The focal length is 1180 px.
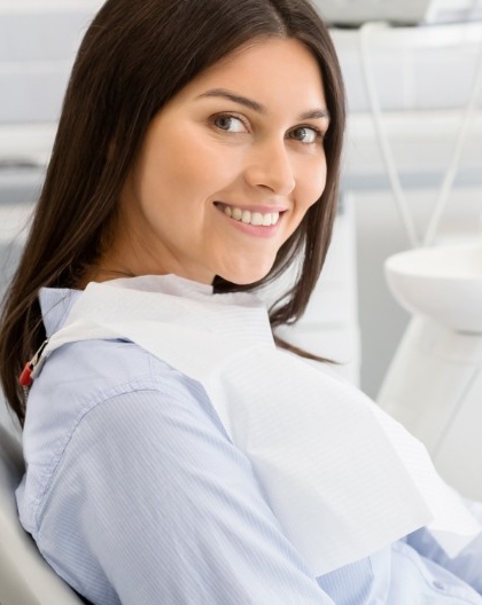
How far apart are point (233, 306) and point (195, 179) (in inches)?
5.3

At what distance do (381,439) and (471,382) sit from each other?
96cm

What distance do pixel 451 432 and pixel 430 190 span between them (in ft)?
2.85

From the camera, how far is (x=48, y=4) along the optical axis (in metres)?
2.95

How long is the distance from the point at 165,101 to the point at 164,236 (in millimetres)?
139

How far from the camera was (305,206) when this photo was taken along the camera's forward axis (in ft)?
3.90

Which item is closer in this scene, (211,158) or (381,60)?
(211,158)

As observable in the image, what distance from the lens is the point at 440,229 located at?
267 cm

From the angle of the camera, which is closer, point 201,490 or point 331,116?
point 201,490

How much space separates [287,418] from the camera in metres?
1.00

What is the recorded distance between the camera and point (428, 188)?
8.81 feet

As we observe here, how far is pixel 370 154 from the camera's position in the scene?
2.86 m

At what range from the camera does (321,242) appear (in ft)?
4.36

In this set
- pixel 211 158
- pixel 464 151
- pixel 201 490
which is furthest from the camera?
pixel 464 151

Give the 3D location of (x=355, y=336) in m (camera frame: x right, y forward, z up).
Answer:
(0.24, 2.50, -0.07)

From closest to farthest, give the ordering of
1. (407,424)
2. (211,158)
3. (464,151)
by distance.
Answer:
(211,158), (407,424), (464,151)

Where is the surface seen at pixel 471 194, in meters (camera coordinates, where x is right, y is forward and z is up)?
(0.54, 2.75, 0.25)

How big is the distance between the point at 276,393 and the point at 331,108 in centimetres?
34

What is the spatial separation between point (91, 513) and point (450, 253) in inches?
49.8

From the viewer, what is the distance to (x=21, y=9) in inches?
116

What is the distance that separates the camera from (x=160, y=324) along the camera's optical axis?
1018 mm

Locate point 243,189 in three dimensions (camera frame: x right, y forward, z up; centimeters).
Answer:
(0, 113, 11)

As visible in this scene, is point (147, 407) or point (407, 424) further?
point (407, 424)
